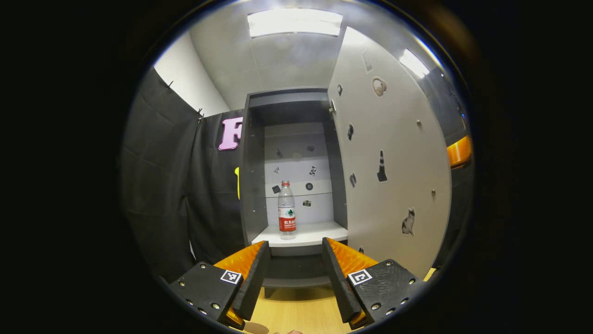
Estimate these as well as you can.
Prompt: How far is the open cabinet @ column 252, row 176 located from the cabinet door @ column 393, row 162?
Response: Around 0.467 metres, point to point.

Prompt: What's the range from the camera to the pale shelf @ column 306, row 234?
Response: 0.483 metres or so.

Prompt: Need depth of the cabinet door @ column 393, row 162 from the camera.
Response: I'd estimate 0.211 metres.

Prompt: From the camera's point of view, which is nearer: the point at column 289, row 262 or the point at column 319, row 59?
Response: Pretty sure it's the point at column 289, row 262.

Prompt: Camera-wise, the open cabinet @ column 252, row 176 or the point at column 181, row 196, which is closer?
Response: The open cabinet @ column 252, row 176.

